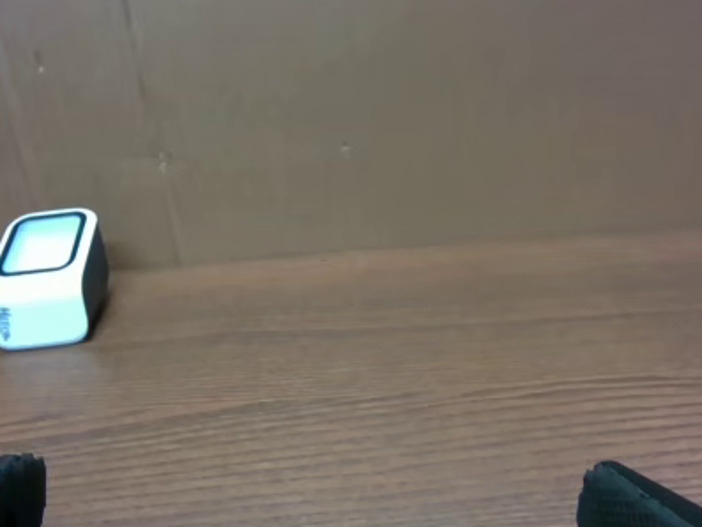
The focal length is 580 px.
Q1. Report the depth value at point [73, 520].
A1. Looks like 0.311 m.

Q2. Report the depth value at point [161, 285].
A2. Looks like 0.586 m.

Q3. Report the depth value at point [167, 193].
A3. Looks like 0.602 m.

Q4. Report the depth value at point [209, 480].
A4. Looks like 0.335 m.

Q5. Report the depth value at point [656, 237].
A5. Looks like 0.610 m.

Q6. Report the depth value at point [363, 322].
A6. Looks like 0.491 m.

